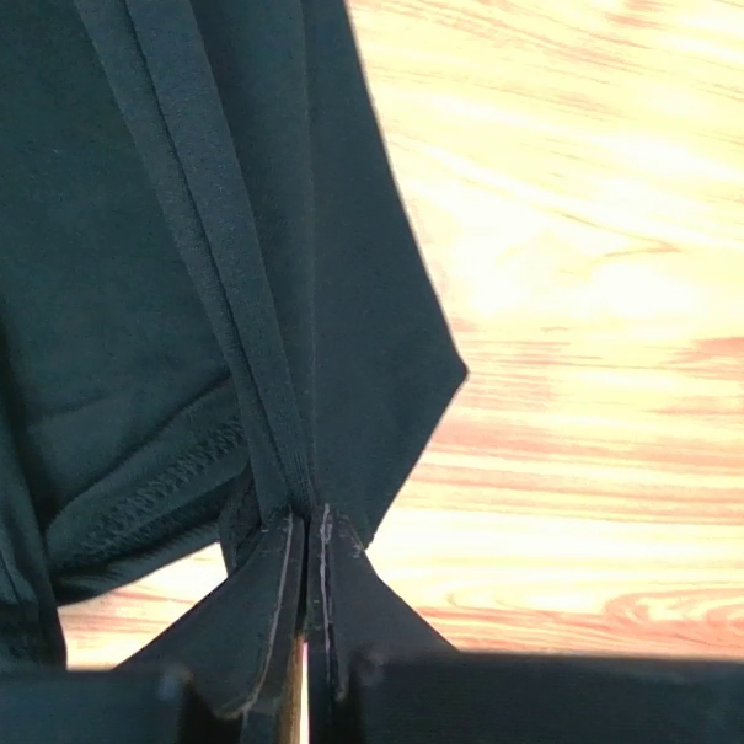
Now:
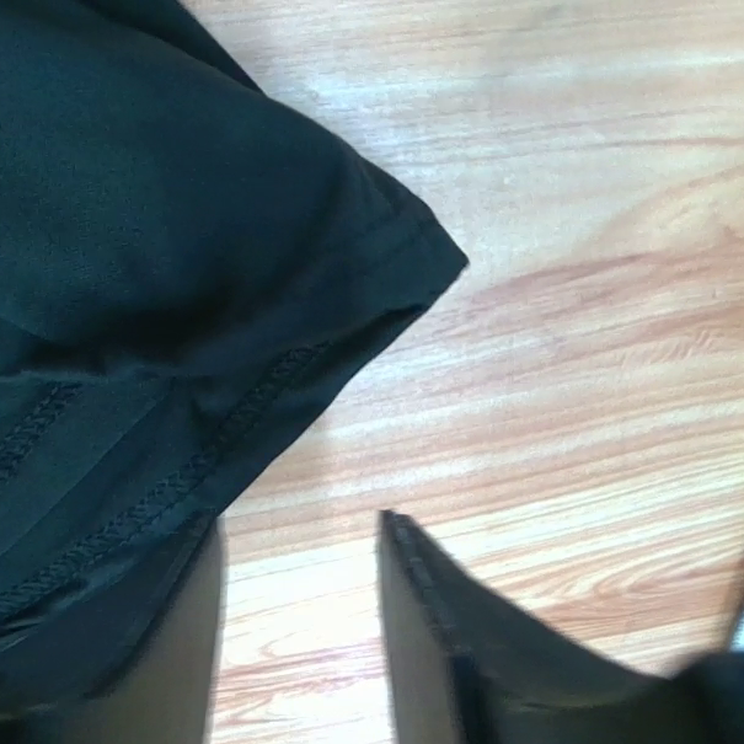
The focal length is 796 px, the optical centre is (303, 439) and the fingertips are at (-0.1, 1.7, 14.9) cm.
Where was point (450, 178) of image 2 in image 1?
[719, 248]
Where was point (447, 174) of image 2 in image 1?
[718, 244]
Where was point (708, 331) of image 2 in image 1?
out of view
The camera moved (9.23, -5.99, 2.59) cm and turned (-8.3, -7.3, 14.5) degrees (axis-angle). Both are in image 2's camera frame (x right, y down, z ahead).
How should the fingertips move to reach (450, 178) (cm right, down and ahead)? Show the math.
Same point in image 1: (719, 248)
Lens distortion: small
Corrected for the turn = (719, 248) rotated by (8.3, 7.3, -14.5) degrees = (800, -27)
Shift in x = 800 - 450 = 350 px
Pixels from centre = 800 - 303 = 497 px
Depth = (focal length × move right - pixels from centre × move ahead) / shift = (796 × 9.23 - 497 × 2.59) / 350 = (7347.08 - 1287.23) / 350 = 6059.85 / 350 = 17.3 cm
Right of the camera = (x - centre x) × depth / focal length = (450 - 303) × 17.3 / 796 = 3.2 cm
Down from the camera = (y - centre y) × depth / focal length = (178 - 439) × 17.3 / 796 = -5.7 cm
Offset = (right, down, depth) - fingertips = (3.2, -5.7, 17.3) - (-0.1, 1.7, 14.9) = (3.3, -7.4, 2.4) cm
Would closing now pinch that exact spot? no
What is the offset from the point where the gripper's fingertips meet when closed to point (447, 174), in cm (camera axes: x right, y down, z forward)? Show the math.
Same point in image 1: (718, 244)
Lens distortion: small
Corrected for the turn = (718, 244) rotated by (8.3, 7.3, -14.5) degrees = (798, -32)
Shift in x = 798 - 447 = 351 px
Pixels from centre = 798 - 303 = 495 px
Depth = (focal length × move right - pixels from centre × move ahead) / shift = (796 × 9.23 - 495 × 2.59) / 351 = (7347.08 - 1282.05) / 351 = 6065.03 / 351 = 17.3 cm
Right of the camera = (x - centre x) × depth / focal length = (447 - 303) × 17.3 / 796 = 3.1 cm
Down from the camera = (y - centre y) × depth / focal length = (174 - 439) × 17.3 / 796 = -5.8 cm
Offset = (right, down, depth) - fingertips = (3.1, -5.8, 17.3) - (-0.1, 1.7, 14.9) = (3.2, -7.5, 2.4) cm
Would closing now pinch that exact spot? no
